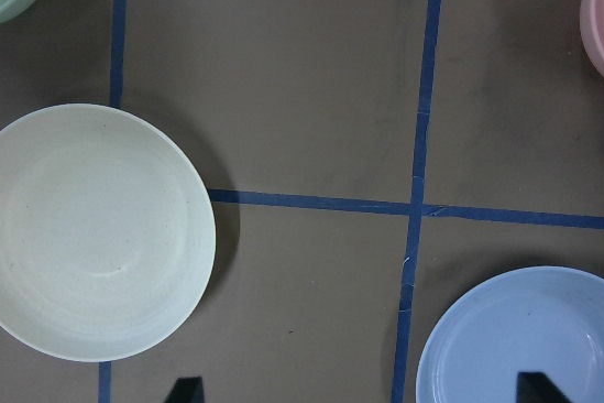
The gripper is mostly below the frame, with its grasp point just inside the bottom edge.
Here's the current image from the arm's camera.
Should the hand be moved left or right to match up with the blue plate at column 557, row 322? right
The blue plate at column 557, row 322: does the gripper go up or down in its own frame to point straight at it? down
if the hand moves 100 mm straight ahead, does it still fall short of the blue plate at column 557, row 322 yes
